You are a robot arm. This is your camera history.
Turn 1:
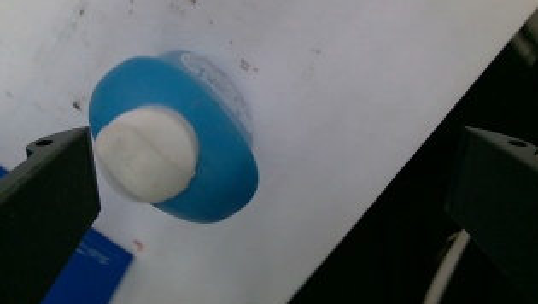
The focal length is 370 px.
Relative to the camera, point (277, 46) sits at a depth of 29.8 cm.
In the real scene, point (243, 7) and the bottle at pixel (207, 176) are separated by 18.9 cm, point to point.
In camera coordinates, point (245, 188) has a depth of 16.3 cm.
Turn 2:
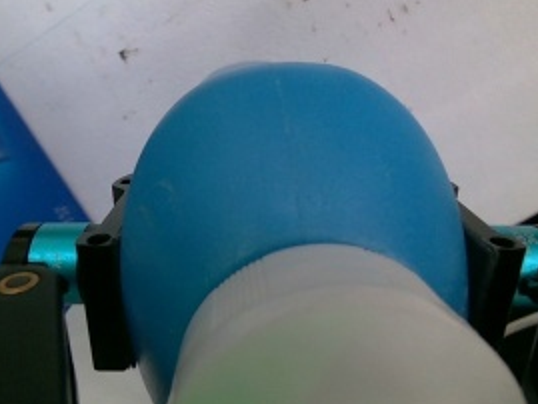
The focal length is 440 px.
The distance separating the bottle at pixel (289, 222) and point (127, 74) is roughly 26.2 cm.
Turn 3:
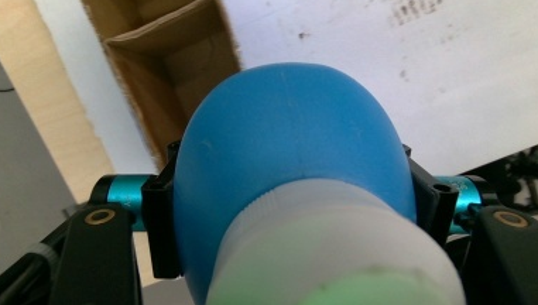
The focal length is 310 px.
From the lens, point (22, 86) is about 40.7 cm away.
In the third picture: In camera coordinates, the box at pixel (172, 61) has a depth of 39.2 cm.
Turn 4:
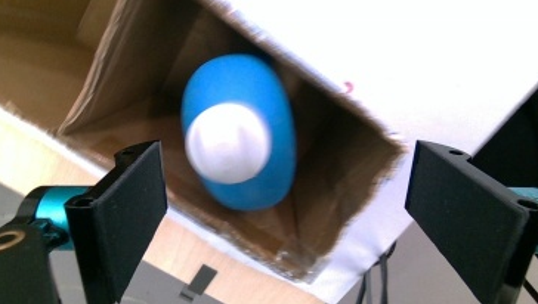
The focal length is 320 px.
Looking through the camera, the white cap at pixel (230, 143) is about 13.5 cm away.
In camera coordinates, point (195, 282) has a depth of 39.7 cm.
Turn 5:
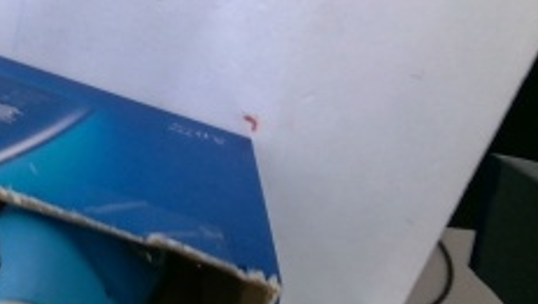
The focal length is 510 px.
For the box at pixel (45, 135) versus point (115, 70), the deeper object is point (115, 70).
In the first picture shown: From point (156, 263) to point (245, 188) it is 21.8 cm.
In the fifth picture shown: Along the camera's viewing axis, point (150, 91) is 30.4 cm out.
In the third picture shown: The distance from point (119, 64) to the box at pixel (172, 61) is 15.9 cm.
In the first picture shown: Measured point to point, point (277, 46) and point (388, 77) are 9.5 cm apart.
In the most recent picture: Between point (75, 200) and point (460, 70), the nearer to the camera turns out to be point (75, 200).
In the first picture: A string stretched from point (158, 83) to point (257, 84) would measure 17.2 cm.
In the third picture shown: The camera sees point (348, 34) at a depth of 40.0 cm.
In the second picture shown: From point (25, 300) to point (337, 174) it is 5.5 cm.
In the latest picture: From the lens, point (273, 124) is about 32.0 cm away.
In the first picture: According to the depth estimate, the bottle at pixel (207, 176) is 14.6 cm from the camera.
